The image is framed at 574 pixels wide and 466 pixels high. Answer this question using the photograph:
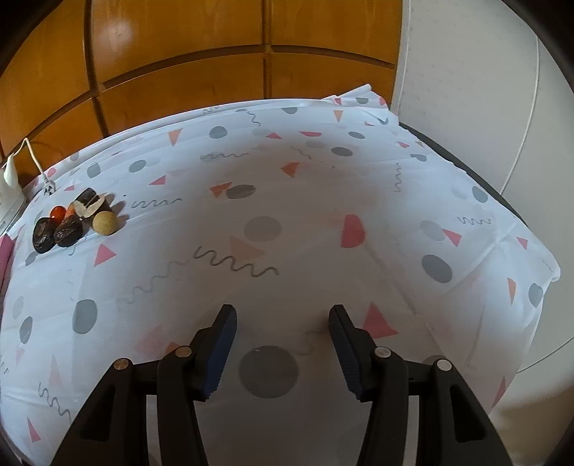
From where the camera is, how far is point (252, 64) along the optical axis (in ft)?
1.122

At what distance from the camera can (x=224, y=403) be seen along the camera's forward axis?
0.291 feet

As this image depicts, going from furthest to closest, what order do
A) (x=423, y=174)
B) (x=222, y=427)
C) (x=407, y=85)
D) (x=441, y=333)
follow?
(x=407, y=85) > (x=423, y=174) > (x=441, y=333) > (x=222, y=427)

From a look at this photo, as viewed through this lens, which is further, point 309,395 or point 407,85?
point 407,85

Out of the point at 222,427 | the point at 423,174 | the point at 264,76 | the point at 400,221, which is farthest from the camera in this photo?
the point at 264,76

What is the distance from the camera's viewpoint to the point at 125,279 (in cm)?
14.0

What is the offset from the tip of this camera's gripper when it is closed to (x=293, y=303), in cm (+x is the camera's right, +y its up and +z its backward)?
(0.6, 0.5, -0.1)

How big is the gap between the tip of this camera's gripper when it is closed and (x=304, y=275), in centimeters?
2.8

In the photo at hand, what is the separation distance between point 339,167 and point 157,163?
25.3 centimetres

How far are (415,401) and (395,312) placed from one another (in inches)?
2.35

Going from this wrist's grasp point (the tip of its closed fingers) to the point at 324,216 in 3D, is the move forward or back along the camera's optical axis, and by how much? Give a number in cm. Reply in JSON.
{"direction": "forward", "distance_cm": 5.6}

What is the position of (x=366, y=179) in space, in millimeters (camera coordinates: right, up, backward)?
(96, 82, -232)

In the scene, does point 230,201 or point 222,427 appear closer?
point 222,427

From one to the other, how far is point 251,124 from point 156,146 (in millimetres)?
160

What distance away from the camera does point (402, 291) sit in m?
0.135

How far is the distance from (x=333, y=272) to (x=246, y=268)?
5.9 cm

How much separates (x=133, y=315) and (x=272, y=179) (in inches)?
7.26

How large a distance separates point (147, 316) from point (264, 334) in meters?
0.078

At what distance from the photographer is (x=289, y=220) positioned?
0.182 metres

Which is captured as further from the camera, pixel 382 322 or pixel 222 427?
pixel 382 322

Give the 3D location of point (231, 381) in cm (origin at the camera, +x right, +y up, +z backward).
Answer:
(-2.6, -6.8, -9.7)

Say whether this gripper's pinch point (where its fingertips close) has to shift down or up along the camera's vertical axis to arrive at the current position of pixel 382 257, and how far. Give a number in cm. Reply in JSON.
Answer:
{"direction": "up", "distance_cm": 3.1}

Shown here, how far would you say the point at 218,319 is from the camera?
0.097m

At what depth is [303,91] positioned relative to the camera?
0.422 meters

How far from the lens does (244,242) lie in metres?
0.166

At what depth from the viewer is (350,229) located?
175mm

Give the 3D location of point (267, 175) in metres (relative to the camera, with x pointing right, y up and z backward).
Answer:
(-0.016, 0.083, -0.234)
